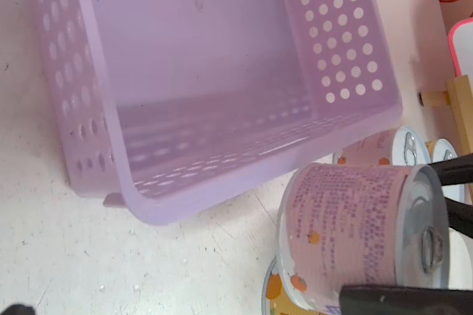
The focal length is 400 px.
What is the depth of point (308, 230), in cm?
18.9
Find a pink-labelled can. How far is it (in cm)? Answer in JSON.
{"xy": [363, 226], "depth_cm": 17.6}
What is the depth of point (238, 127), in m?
0.312
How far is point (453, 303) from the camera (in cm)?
14.6
